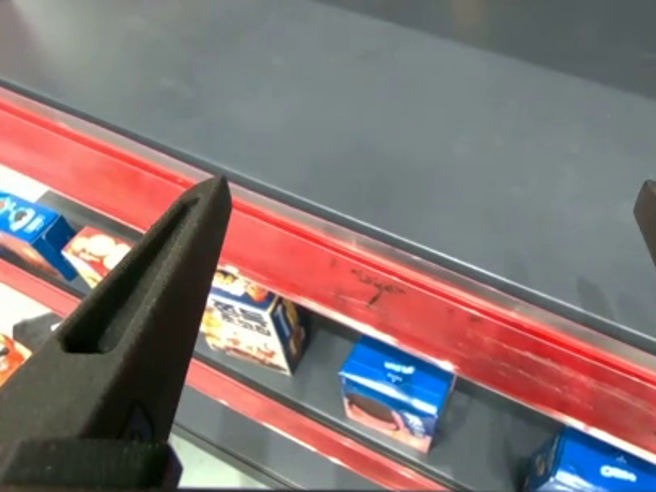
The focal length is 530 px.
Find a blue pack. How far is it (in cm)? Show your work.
Position in the image: (396, 384)
Opposite edges: (342, 371), (440, 413)
Span in the image = √((440 - 342)² + (413 - 371)²) = 107 px
Real span ≈ 9.2 cm
Distance = focal length · real span / span in the image = 530 · 9.2 / 107 = 45.6 cm
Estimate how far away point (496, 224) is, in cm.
26.9
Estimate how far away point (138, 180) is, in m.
0.285
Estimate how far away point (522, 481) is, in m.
0.513
